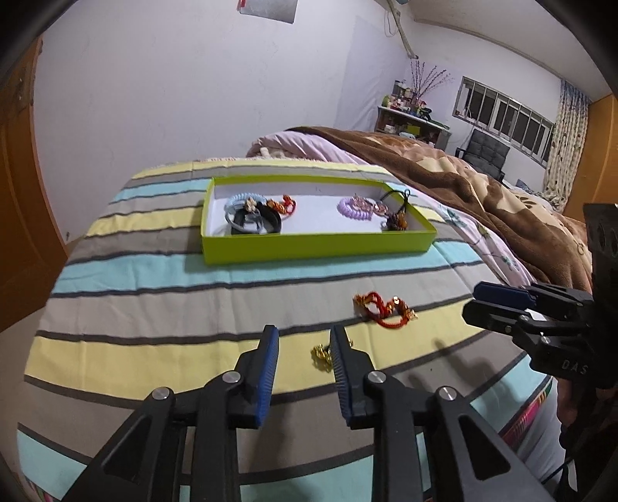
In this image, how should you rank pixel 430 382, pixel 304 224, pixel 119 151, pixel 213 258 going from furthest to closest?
pixel 119 151 → pixel 304 224 → pixel 213 258 → pixel 430 382

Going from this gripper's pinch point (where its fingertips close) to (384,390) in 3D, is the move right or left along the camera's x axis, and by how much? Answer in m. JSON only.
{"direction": "right", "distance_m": 0.026}

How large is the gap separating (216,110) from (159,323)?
1.347m

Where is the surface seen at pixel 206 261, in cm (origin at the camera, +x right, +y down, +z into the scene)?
(-9.5, -0.8, 21.2)

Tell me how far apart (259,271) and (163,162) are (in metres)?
1.232

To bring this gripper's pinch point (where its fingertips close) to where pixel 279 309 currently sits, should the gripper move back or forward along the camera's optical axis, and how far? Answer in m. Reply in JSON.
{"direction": "forward", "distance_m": 0.064}

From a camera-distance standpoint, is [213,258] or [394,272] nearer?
[213,258]

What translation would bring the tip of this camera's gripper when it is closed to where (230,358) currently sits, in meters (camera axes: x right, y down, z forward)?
(-0.054, 0.029, 0.024)

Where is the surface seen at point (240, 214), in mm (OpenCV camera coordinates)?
(-74, -62, 253)

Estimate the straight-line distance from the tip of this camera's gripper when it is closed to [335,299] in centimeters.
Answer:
8.6

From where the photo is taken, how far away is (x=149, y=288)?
0.607ft

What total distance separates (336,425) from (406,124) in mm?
2787

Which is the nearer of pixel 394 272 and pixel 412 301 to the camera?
pixel 412 301

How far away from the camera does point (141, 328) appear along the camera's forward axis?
155 millimetres

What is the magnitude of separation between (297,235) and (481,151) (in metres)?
2.612

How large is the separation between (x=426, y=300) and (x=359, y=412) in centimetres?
19.6

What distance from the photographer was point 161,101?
789mm

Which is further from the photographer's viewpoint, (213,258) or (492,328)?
(213,258)

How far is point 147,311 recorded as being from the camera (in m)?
0.167

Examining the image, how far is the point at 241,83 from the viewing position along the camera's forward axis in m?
1.027

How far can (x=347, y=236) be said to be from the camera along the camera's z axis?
23.5cm

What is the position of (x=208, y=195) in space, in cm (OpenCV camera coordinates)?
(-12.0, -9.1, 26.3)

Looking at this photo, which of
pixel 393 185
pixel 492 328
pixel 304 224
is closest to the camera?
pixel 492 328

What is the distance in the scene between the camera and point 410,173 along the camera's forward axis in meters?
0.702

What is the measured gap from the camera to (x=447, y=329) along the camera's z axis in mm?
200

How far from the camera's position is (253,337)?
0.563ft

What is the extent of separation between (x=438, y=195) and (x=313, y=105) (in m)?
1.356
